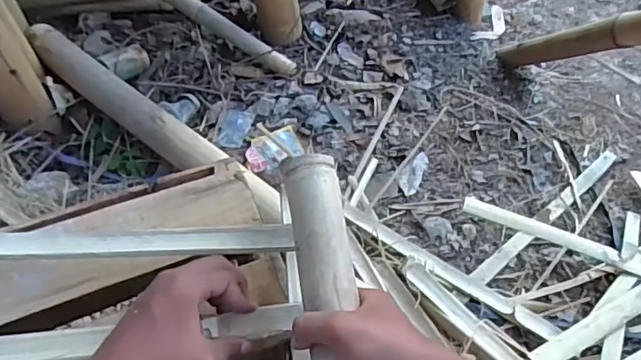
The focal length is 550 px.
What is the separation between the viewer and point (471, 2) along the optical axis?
1304 mm

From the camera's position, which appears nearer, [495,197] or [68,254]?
[68,254]

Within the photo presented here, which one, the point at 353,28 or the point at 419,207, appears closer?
the point at 419,207

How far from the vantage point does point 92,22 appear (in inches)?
51.05

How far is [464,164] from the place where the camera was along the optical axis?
3.580 feet

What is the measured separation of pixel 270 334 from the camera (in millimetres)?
492

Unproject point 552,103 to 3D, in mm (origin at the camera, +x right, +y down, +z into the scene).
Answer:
(514, -169, 1185)

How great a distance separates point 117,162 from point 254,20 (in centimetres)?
47.9

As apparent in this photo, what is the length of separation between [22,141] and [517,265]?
94.8cm

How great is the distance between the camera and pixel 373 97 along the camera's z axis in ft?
3.97

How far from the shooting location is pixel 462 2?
131.4cm

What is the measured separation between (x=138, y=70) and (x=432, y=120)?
25.25 inches

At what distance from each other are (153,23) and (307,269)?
1040mm

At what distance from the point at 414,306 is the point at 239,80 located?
2.038 ft

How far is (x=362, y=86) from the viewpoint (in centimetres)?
122.6

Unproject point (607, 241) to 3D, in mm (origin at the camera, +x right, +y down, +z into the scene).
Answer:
(524, 111, 973)

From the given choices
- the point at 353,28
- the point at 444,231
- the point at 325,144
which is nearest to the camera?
the point at 444,231

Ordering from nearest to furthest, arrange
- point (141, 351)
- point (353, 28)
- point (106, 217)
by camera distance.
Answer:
point (141, 351)
point (106, 217)
point (353, 28)

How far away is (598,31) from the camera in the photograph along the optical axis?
0.89 m

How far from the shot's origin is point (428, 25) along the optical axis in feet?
4.36

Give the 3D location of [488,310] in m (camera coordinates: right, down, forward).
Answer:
(0.278, 0.214, 0.892)

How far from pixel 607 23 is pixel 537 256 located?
0.41 metres

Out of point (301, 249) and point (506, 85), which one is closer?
point (301, 249)
